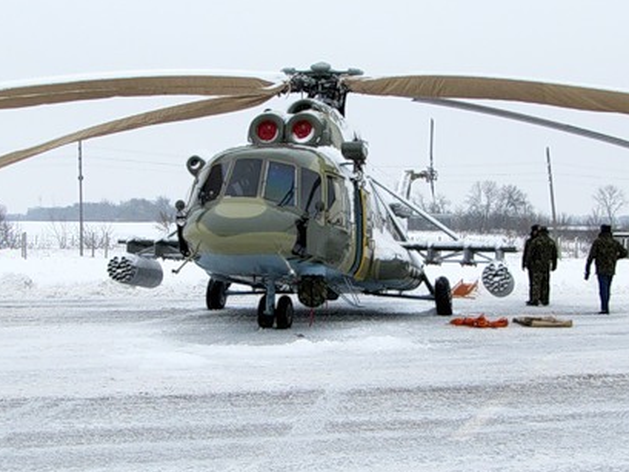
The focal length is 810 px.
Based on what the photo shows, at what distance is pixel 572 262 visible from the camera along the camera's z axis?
1410 inches

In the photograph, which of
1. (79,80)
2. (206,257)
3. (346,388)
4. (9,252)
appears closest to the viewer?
(346,388)

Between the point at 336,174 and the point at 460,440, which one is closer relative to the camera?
the point at 460,440

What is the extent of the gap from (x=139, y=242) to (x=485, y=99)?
6242 mm

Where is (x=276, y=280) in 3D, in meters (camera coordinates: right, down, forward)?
(-0.51, 0.59, 10.72)

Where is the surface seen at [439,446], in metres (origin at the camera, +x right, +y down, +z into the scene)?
(0.77, 1.30, 4.98)

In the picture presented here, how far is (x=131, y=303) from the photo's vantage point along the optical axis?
15677 millimetres

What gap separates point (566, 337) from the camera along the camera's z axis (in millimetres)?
10622

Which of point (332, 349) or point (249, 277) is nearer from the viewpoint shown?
point (332, 349)

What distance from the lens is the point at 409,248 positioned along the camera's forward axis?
47.3ft

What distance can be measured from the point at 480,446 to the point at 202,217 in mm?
5731

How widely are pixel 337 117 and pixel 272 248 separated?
369cm

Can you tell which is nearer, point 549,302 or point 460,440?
point 460,440

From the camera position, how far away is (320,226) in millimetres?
10599

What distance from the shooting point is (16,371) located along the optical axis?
7.58m

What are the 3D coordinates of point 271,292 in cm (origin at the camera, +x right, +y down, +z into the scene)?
(-58, 77, 1089)

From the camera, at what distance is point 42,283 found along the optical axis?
19152 mm

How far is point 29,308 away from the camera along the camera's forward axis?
1425cm

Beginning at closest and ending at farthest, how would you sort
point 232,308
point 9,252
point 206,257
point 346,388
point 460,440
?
1. point 460,440
2. point 346,388
3. point 206,257
4. point 232,308
5. point 9,252

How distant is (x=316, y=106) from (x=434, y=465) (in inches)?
322

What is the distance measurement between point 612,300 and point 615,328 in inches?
255

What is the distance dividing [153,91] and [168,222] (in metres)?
9.73

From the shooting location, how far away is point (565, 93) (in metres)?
8.86
